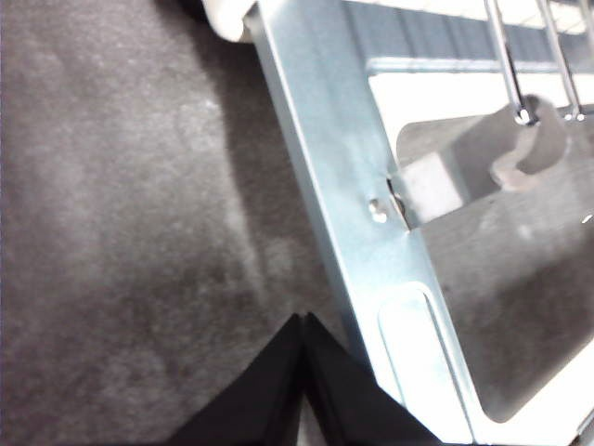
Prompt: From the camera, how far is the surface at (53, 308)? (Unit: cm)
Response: Depth: 10.4 cm.

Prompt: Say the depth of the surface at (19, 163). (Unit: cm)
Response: The depth is 10.6 cm.

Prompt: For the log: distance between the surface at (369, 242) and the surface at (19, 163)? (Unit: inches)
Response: approx 3.5 in

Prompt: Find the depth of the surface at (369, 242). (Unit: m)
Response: About 0.101 m.

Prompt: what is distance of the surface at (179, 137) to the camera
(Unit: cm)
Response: It's roughly 13.2 cm from the lens.

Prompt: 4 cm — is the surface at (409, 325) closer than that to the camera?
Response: no

